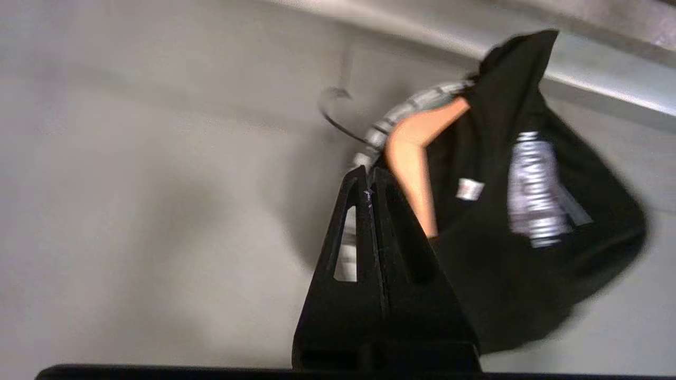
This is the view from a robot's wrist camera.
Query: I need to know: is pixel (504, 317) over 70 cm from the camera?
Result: No
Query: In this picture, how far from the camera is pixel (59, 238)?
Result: 64.6 cm
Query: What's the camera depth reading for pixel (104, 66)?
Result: 68.7 cm
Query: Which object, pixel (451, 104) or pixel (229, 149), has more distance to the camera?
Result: Pixel (229, 149)
